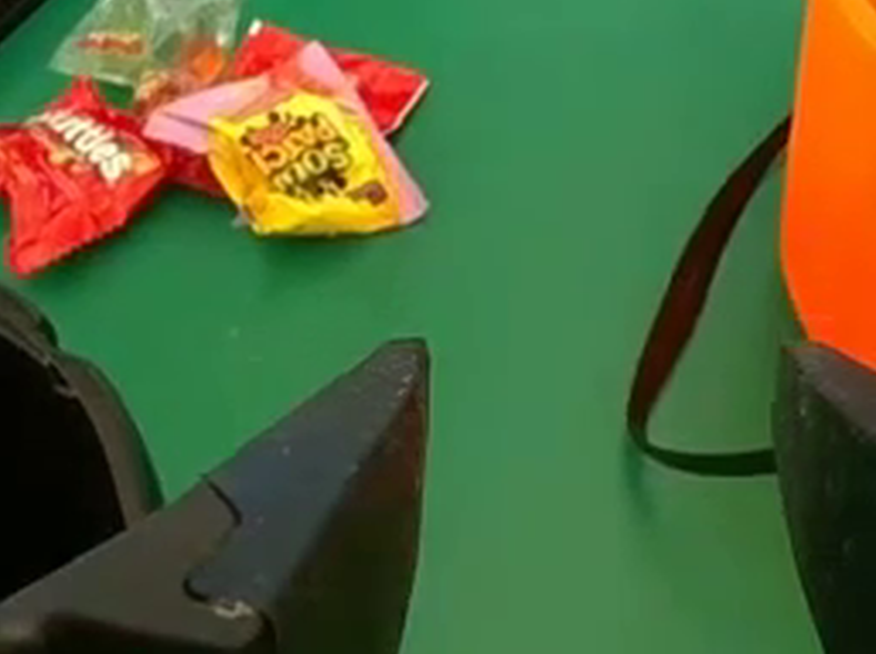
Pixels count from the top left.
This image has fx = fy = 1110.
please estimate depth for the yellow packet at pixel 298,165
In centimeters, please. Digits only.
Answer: 36.7
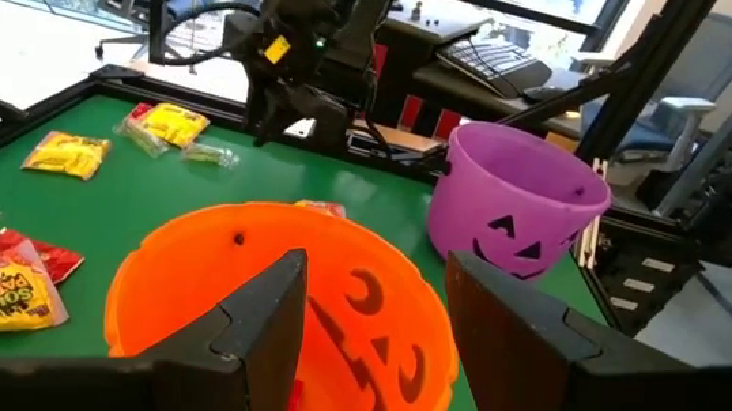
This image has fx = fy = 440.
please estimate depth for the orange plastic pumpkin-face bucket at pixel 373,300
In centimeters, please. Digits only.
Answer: 29.8
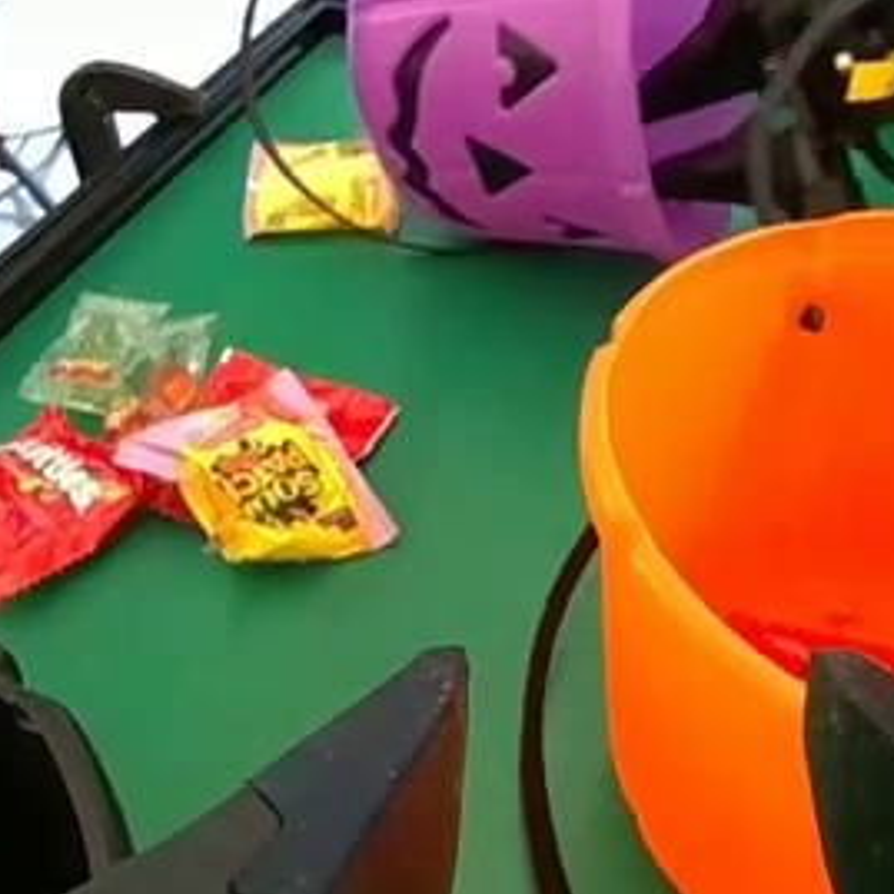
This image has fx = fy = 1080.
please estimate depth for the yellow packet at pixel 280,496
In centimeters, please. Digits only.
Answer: 36.3
